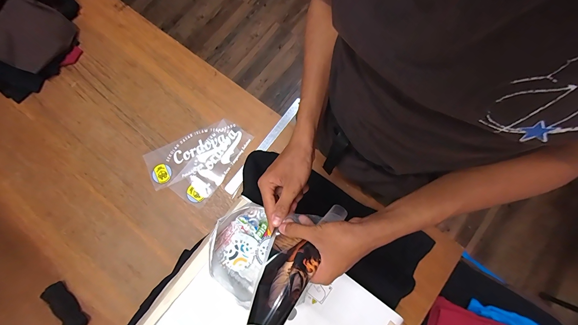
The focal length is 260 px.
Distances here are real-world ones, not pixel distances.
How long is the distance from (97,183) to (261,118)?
1.570ft

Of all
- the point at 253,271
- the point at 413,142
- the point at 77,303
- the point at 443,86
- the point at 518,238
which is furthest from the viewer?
the point at 518,238

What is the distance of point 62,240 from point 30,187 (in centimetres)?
17.4

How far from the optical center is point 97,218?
0.69 m

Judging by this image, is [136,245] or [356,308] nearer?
[356,308]

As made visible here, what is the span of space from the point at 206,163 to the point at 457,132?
1.992 feet

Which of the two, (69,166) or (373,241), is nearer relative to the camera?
(373,241)

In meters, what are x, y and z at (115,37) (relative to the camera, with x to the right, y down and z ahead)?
(-0.536, -0.386, 0.799)

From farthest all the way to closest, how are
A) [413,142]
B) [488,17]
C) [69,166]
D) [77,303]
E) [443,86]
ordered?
[69,166], [77,303], [413,142], [443,86], [488,17]

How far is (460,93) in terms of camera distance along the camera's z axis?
21.8 cm

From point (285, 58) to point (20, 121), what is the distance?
1.32 meters

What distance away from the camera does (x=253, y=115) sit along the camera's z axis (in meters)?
0.76

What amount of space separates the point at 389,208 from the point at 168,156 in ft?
1.97

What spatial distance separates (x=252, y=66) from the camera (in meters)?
1.66

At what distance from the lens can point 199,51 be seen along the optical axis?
1.64m

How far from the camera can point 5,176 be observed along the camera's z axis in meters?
0.70

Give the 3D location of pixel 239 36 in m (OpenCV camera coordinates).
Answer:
(-0.325, -0.833, 1.707)

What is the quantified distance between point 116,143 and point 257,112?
41.0cm

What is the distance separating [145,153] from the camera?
0.72 m

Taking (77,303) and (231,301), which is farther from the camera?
(77,303)

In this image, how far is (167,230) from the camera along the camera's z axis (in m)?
0.68

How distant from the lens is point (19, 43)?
70.6 centimetres

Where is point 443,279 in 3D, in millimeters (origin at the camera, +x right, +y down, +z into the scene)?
(389, 296, 654)
